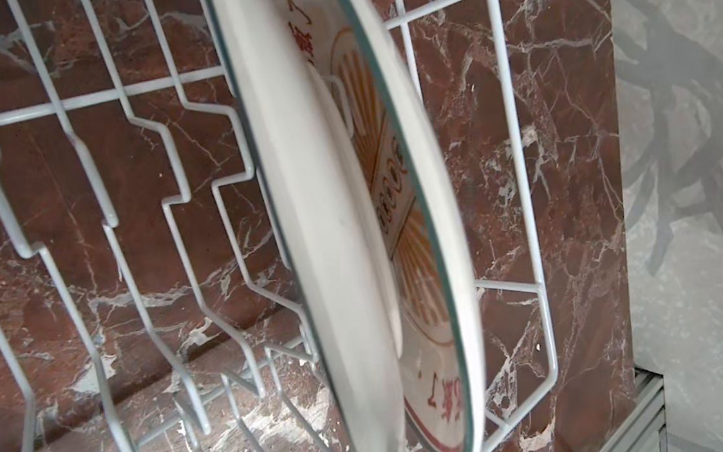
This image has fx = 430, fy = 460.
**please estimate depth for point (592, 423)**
It's 52.1 cm away.

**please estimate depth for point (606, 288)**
It's 52.5 cm away.

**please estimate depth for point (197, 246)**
It's 23.8 cm away.

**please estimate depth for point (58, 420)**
It's 20.3 cm away.

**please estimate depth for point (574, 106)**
It's 46.0 cm away.

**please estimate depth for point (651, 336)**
It's 63.2 cm away.

